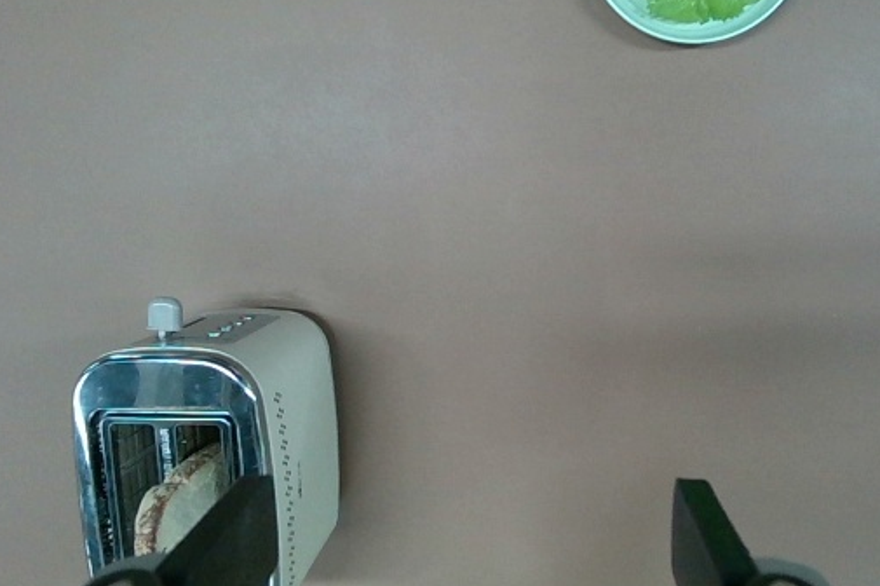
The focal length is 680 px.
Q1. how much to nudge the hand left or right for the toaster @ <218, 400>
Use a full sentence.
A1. To line the gripper up with the toaster @ <218, 400>, it needs to move 212 mm to the left.

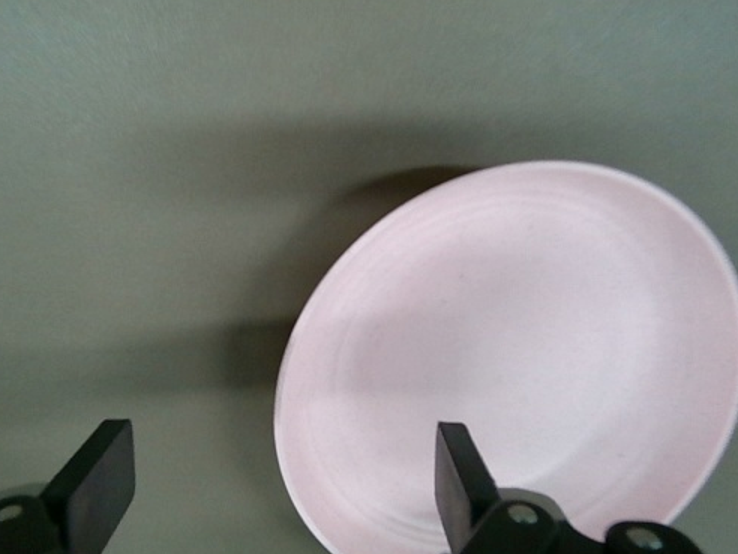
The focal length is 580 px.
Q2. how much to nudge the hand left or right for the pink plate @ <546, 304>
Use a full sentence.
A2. To line the gripper up with the pink plate @ <546, 304>, it needs to move 109 mm to the right.

